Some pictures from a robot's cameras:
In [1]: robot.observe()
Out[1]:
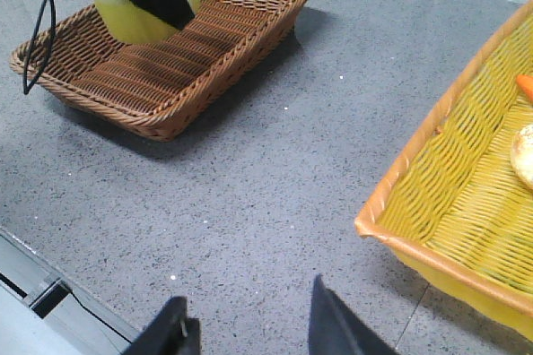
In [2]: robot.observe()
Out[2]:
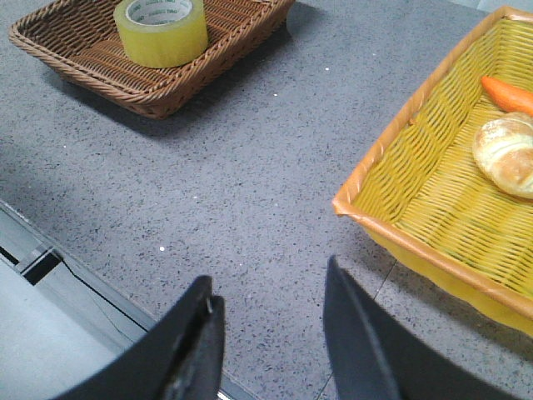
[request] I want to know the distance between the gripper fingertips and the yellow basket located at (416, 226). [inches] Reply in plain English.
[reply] About 11 inches from the yellow basket located at (416, 226).
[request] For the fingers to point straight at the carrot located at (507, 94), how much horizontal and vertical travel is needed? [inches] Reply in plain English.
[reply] Shift it 10 inches right and 0 inches up.
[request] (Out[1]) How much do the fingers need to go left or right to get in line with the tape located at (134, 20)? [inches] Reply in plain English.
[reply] It comes to 5 inches left.
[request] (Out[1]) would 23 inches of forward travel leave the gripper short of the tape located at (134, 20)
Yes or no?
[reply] No.
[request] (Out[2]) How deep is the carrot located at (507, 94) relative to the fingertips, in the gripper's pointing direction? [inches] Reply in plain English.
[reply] About 14 inches.
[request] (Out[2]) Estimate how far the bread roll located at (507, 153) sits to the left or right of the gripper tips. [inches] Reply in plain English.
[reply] It comes to 8 inches right.
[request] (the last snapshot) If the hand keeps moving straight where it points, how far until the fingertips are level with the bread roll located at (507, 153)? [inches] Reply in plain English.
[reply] Roughly 10 inches.
